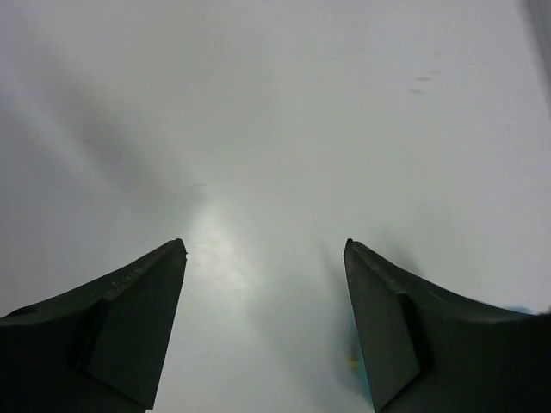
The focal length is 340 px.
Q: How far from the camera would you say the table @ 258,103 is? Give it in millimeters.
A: about 290 millimeters
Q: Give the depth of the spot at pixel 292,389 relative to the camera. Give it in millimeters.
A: about 320 millimeters
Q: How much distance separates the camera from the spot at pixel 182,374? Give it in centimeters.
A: about 27.3 centimeters
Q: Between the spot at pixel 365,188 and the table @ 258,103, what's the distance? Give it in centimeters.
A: about 13.9 centimeters
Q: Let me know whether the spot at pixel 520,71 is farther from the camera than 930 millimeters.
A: no
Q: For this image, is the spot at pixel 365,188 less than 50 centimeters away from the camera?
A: yes
